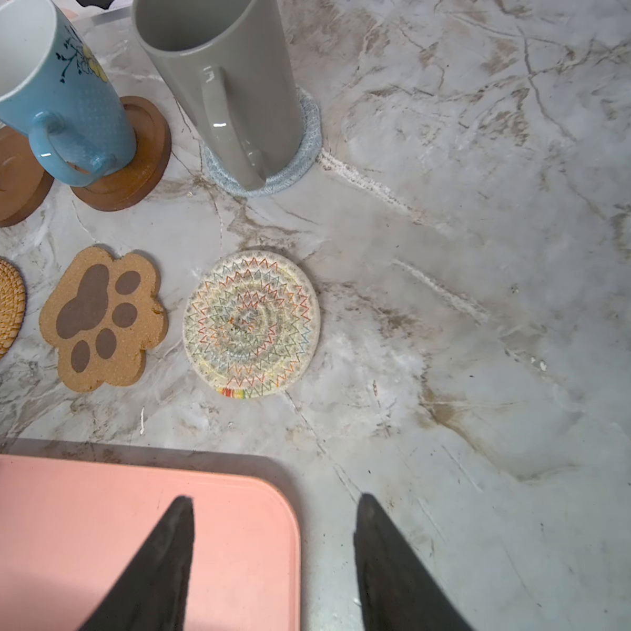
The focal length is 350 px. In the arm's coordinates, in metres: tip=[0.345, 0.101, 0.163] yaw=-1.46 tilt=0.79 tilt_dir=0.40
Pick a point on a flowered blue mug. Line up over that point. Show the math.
Flowered blue mug: pixel (34, 75)
Going straight down, the gripper lands at: (338, 463)
Error right in the image ≈ -0.169 m
Error up in the image ≈ 0.219 m
Image right, in the arm's axes = (cos(yaw), sin(yaw)) = (cos(-1.46), sin(-1.46)) = (0.111, -0.994)
Image up, in the arm's axes = (-sin(yaw), cos(yaw)) = (0.994, 0.111)
Move = error right × image right + error up × image up = -0.169 × (0.111, -0.994) + 0.219 × (0.994, 0.111) = (0.199, 0.192) m
Goal = tip + move = (0.345, 0.101) + (0.199, 0.192) = (0.544, 0.293) m
Distance to move = √(0.199² + 0.192²) = 0.277 m
Lined up already (within 0.02 m)? 0.277 ≥ 0.02, so no
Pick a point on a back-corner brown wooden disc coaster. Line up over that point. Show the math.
Back-corner brown wooden disc coaster: pixel (122, 189)
Going straight down, the gripper lands at: (338, 463)
Error right in the image ≈ -0.182 m
Error up in the image ≈ 0.210 m
Image right, in the arm's axes = (cos(yaw), sin(yaw)) = (cos(-1.46), sin(-1.46)) = (0.111, -0.994)
Image up, in the arm's axes = (-sin(yaw), cos(yaw)) = (0.994, 0.111)
Move = error right × image right + error up × image up = -0.182 × (0.111, -0.994) + 0.210 × (0.994, 0.111) = (0.189, 0.204) m
Goal = tip + move = (0.345, 0.101) + (0.189, 0.204) = (0.534, 0.305) m
Distance to move = √(0.189² + 0.204²) = 0.278 m
Lined up already (within 0.02 m)? 0.278 ≥ 0.02, so no
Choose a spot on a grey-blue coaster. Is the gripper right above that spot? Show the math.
Grey-blue coaster: pixel (311, 143)
Going straight down, the gripper lands at: (338, 463)
Error right in the image ≈ -0.011 m
Error up in the image ≈ 0.222 m
Image right, in the arm's axes = (cos(yaw), sin(yaw)) = (cos(-1.46), sin(-1.46)) = (0.111, -0.994)
Image up, in the arm's axes = (-sin(yaw), cos(yaw)) = (0.994, 0.111)
Move = error right × image right + error up × image up = -0.011 × (0.111, -0.994) + 0.222 × (0.994, 0.111) = (0.219, 0.036) m
Goal = tip + move = (0.345, 0.101) + (0.219, 0.036) = (0.564, 0.137) m
Distance to move = √(0.219² + 0.036²) = 0.222 m
Lined up (within 0.02 m)? 0.222 ≥ 0.02, so no
